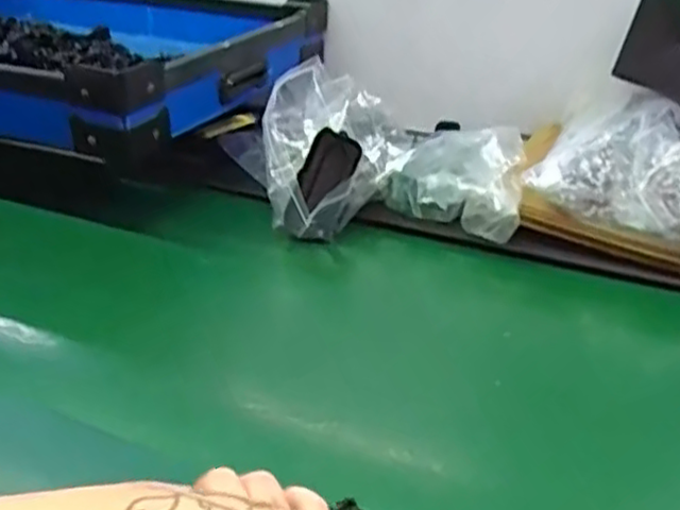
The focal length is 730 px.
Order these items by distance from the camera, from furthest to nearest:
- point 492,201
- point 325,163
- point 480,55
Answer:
point 480,55 → point 325,163 → point 492,201

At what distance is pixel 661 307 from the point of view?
2.338 feet

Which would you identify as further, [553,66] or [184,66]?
[553,66]

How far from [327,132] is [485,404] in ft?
1.043

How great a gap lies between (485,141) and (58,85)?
41.0 centimetres

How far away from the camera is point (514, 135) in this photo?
0.742 m

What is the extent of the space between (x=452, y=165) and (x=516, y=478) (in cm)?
33.1

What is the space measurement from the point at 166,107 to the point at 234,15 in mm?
567

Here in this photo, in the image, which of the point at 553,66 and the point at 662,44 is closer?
the point at 662,44

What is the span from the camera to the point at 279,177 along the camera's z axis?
0.755 metres

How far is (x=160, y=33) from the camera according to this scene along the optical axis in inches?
46.33

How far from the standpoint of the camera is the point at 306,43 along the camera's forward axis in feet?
3.337

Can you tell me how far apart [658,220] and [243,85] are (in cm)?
50.0

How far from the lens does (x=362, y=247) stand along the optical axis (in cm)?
73.9

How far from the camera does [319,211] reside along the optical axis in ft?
2.411

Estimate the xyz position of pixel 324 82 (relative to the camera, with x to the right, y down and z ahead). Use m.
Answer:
(-0.017, -0.190, 0.809)

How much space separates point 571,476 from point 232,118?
65.4 cm

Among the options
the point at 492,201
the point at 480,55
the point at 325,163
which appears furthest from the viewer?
the point at 480,55

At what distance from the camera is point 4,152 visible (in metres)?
1.034

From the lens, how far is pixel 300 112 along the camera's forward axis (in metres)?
0.788

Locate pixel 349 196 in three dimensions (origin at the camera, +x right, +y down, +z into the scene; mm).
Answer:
(9, -61, 754)

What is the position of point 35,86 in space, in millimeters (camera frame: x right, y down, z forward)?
(-301, -166, 723)
